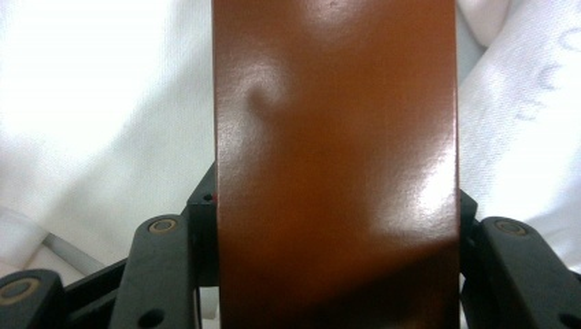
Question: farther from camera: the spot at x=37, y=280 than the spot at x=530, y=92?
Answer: No

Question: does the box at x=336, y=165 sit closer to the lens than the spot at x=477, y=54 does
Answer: Yes

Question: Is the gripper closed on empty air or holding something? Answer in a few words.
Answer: Holding something

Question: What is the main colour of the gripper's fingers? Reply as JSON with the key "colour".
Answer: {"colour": "black"}

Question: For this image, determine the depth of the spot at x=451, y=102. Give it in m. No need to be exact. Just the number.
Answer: 0.07

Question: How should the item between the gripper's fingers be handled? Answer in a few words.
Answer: Grip its sides gently, without crushing

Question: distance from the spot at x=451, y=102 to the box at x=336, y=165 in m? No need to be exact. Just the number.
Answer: 0.03

